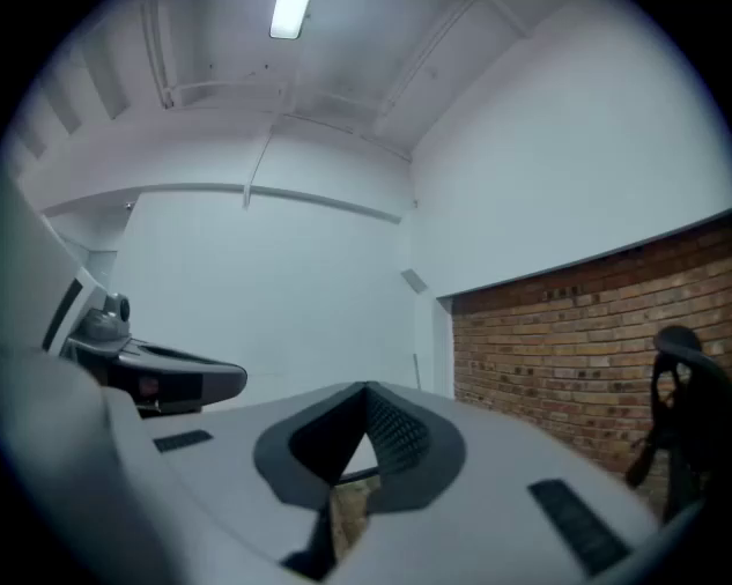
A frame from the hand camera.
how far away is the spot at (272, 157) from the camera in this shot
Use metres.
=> 1.05 metres.
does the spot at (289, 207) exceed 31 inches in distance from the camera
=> Yes
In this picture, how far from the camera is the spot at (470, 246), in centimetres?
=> 101 centimetres, roughly.
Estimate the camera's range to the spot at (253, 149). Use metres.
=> Depth: 1.00 metres.
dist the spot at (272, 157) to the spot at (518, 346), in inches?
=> Straight line: 83 inches.
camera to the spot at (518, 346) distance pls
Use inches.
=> The camera is 31 inches from the spot at (518, 346).
